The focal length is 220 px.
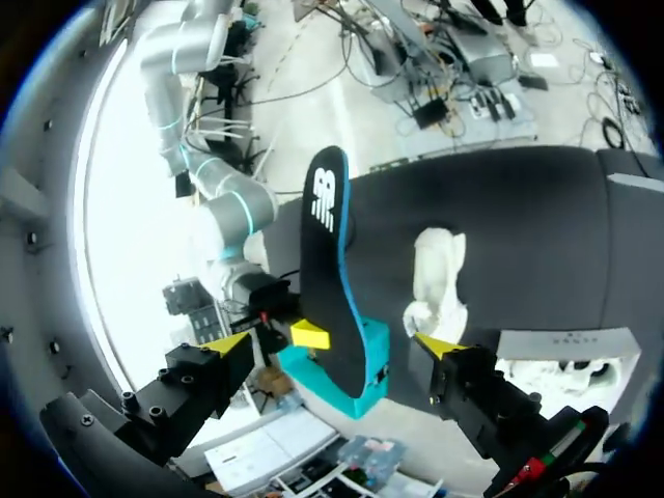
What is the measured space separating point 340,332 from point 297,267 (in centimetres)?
65.5

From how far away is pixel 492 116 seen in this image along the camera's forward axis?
2.165 ft

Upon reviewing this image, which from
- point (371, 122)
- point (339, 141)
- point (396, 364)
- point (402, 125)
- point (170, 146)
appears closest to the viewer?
point (170, 146)

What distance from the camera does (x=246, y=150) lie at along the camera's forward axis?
2477 millimetres

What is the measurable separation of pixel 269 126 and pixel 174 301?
2.318 metres

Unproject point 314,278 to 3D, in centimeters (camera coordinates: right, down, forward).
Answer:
(-1.8, 2.2, 20.5)

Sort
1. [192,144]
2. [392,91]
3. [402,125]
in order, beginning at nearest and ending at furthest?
1. [192,144]
2. [392,91]
3. [402,125]

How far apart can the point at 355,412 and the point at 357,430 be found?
2.240 m

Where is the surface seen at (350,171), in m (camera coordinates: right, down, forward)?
(0.113, -0.593, 1.474)

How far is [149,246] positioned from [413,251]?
118.75 inches

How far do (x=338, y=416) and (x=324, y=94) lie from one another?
350.7 cm

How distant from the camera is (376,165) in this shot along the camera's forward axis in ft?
4.295

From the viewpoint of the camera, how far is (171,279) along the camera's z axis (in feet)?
7.519

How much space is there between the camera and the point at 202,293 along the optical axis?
2307 millimetres

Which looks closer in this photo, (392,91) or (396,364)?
(396,364)

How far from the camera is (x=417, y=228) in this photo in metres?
0.467

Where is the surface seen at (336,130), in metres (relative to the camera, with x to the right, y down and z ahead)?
(0.019, -0.955, 1.479)

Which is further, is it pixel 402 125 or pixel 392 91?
pixel 402 125

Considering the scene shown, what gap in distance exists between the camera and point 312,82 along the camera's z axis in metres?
1.545

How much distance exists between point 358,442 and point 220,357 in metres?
2.856

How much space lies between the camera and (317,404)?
100.00 inches

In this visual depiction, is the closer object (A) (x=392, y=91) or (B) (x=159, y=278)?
(A) (x=392, y=91)

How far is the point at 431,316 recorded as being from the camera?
37.9 centimetres
